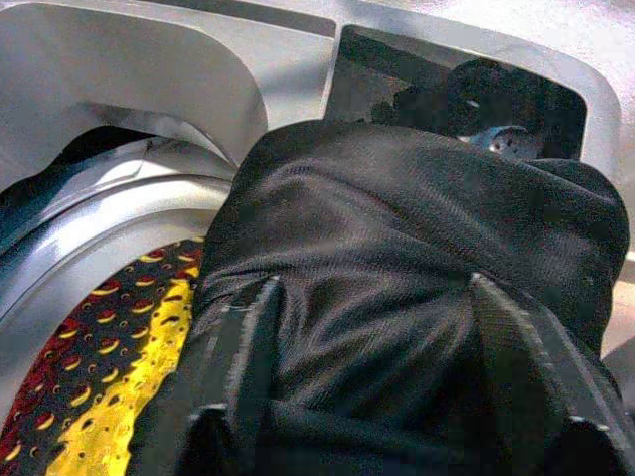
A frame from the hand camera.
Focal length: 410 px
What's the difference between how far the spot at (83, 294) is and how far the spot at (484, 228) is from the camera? Around 8.9 in
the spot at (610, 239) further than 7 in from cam No
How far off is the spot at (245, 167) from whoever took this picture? Around 5.8 in
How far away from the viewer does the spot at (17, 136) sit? Around 9.0 in
